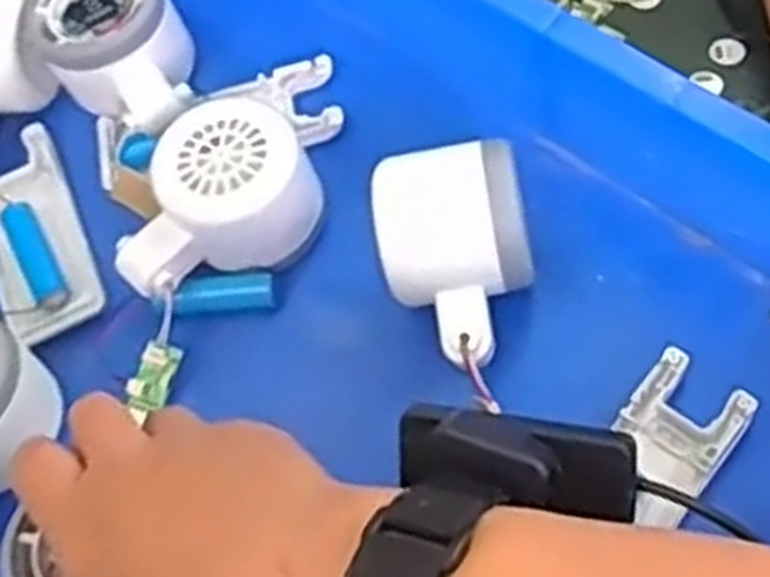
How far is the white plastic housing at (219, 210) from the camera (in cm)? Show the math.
Endpoints: (124, 238), (312, 236)
Physical size ≈ 7.6 cm
Size in the image = √((312 - 124)² + (238 - 236)²) = 188 px
Focal length ≈ 1170 px
Depth = focal length × physical size / size in the image = 1170 × 7.6 / 188 = 47.3 cm
